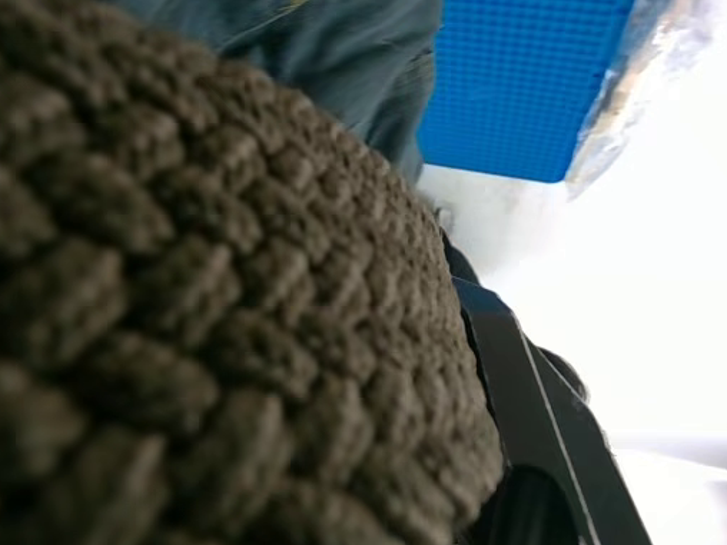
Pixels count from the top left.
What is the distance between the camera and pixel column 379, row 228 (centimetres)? 6.8
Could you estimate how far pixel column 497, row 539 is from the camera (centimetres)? 6.5
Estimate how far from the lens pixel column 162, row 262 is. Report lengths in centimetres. 5.3
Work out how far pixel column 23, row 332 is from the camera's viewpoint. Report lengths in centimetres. 4.5
